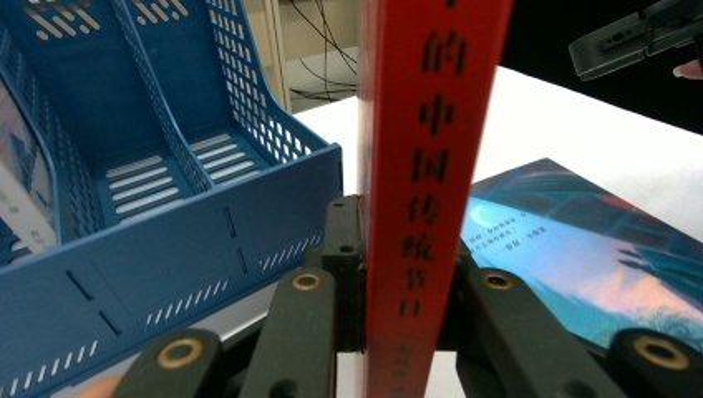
(1) In three-dimensional space, how far apart are the spot at pixel x=19, y=305 and the spot at pixel x=241, y=193? [inches]
Solution: Roughly 5 inches
(2) Could you estimate how far the spot at pixel x=19, y=305 is from the camera? [inches]
Solution: Roughly 7 inches
(3) Camera-to-spot at pixel x=204, y=272 range? [inches]
Solution: Roughly 9 inches
